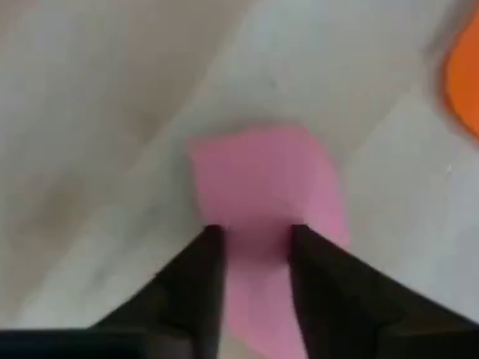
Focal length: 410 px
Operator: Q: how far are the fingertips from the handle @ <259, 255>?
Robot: 0.9 cm.
